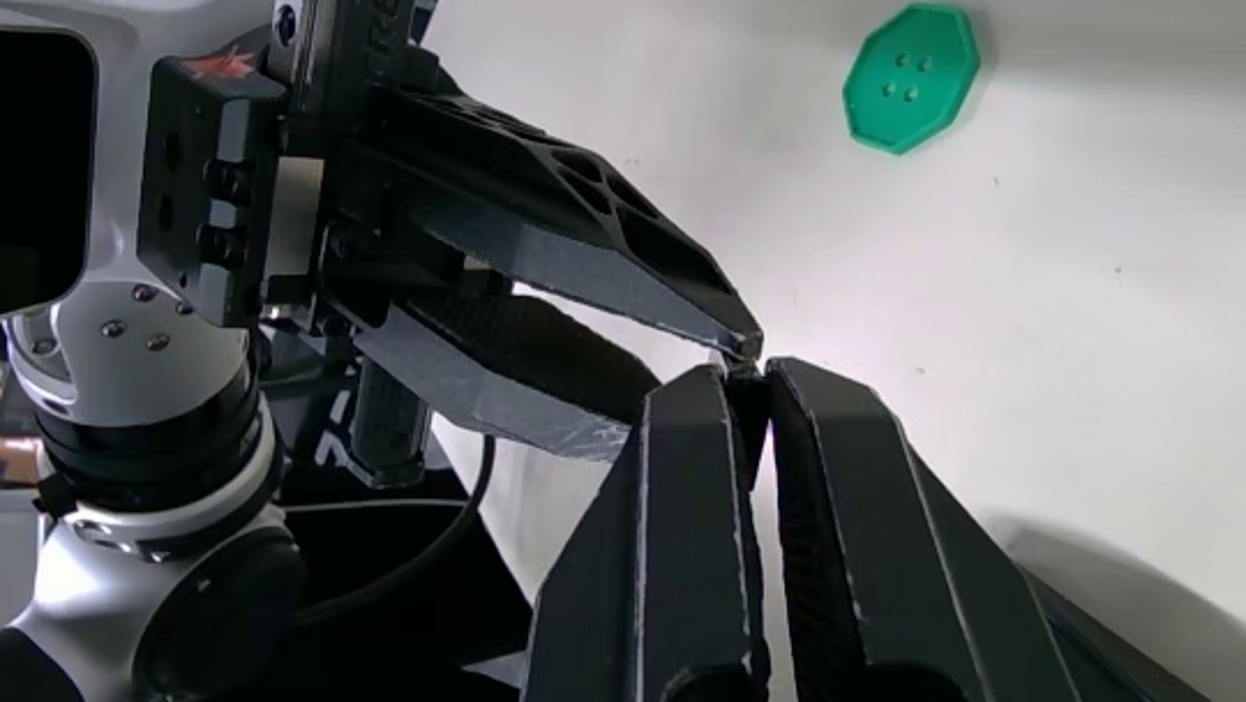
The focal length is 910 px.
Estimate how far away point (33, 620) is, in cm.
29.8
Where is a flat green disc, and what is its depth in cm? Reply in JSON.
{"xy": [907, 79], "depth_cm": 26.7}
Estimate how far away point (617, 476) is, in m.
0.08
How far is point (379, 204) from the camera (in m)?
0.14
